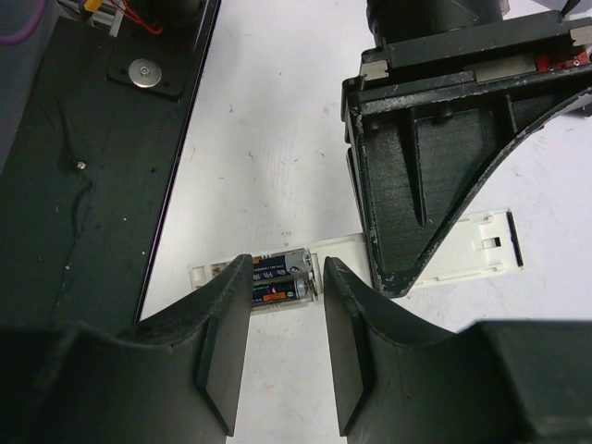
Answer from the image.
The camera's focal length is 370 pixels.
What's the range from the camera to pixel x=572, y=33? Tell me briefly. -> Estimated at 5.2 in.
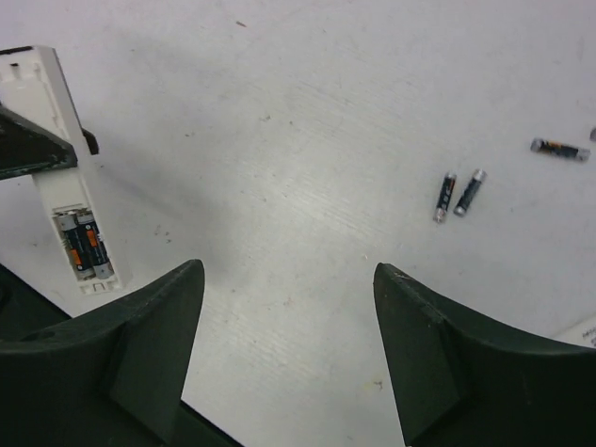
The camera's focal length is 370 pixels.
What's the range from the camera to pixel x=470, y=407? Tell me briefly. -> Estimated at 2.7 in.
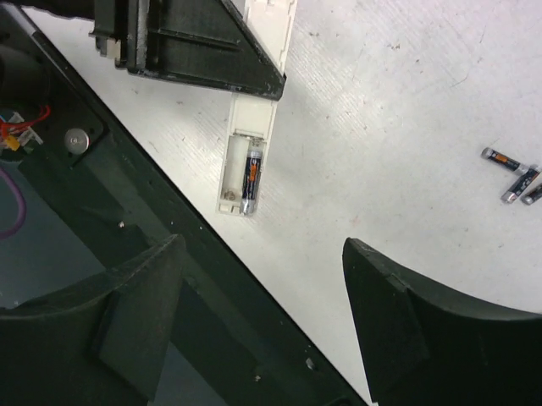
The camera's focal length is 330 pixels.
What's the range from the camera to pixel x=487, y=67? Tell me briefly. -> Estimated at 12.4 in.
